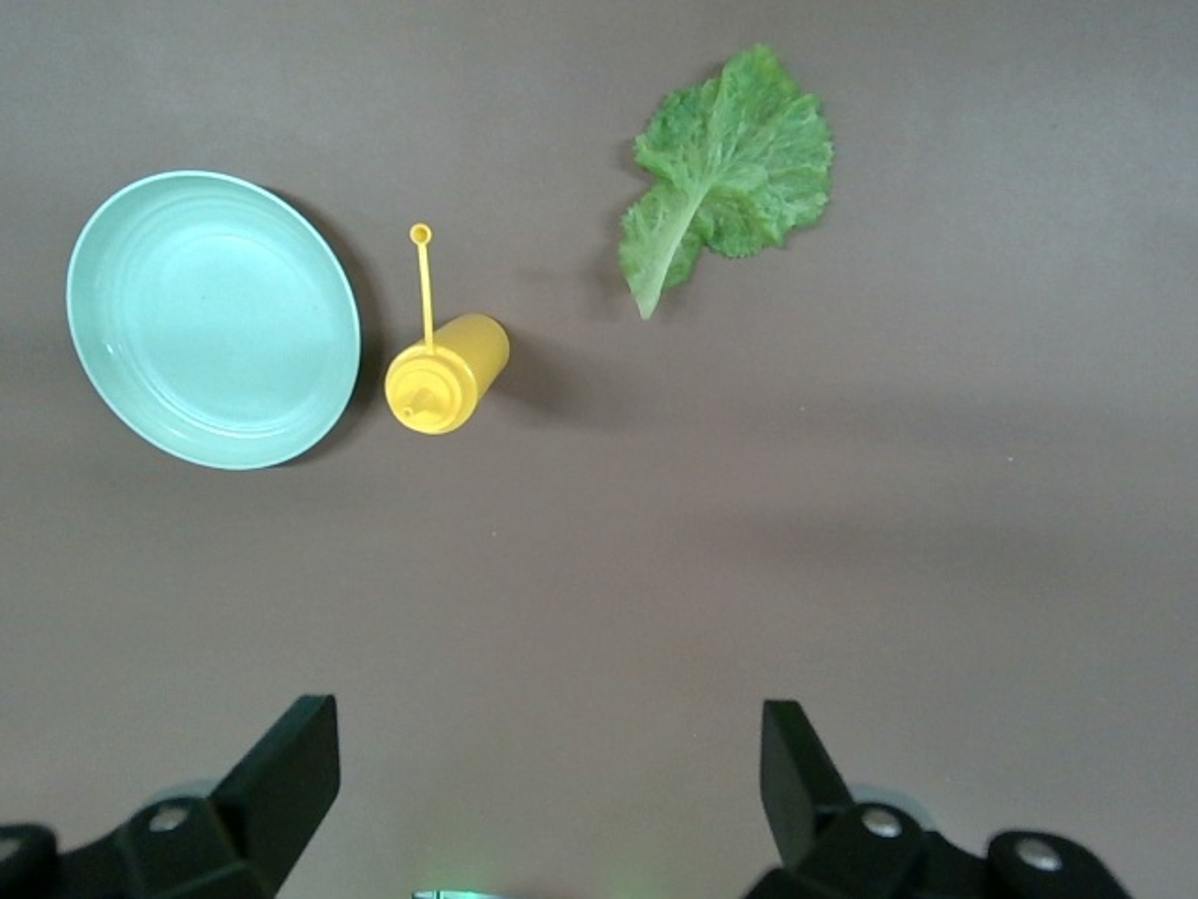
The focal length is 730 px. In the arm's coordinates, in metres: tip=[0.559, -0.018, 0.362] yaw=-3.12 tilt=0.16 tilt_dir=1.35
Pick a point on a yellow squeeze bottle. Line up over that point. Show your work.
Yellow squeeze bottle: at (438, 379)
Going straight down, the gripper lands at: (602, 399)
Gap right in the image ~ -0.076 m
Gap up in the image ~ 0.042 m
Image right, in the arm's axes = (cos(yaw), sin(yaw)) = (cos(-3.12), sin(-3.12)) = (-1.000, -0.022)
Image up, in the arm's axes = (-sin(yaw), cos(yaw)) = (0.022, -1.000)
Move = gap right * image right + gap up * image up = -0.076 * (-1.000, -0.022) + 0.042 * (0.022, -1.000) = (0.077, -0.040) m
Goal = tip + move = (0.559, -0.018) + (0.077, -0.040) = (0.636, -0.058) m
Distance to move = sqrt(0.077**2 + (-0.040)**2) = 0.087 m
Lined up before the move (within 0.02 m)? 0.087 >= 0.02, so no
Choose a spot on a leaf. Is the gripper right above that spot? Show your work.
Leaf: at (738, 145)
Going straight down, the gripper lands at: (602, 399)
Gap right in the image ~ 0.088 m
Gap up in the image ~ 0.164 m
Image right, in the arm's axes = (cos(yaw), sin(yaw)) = (cos(-3.12), sin(-3.12)) = (-1.000, -0.022)
Image up, in the arm's axes = (-sin(yaw), cos(yaw)) = (0.022, -1.000)
Move = gap right * image right + gap up * image up = 0.088 * (-1.000, -0.022) + 0.164 * (0.022, -1.000) = (-0.084, -0.166) m
Goal = tip + move = (0.559, -0.018) + (-0.084, -0.166) = (0.475, -0.184) m
Distance to move = sqrt((-0.084)**2 + (-0.166)**2) = 0.186 m
Lined up (within 0.02 m)? 0.186 >= 0.02, so no
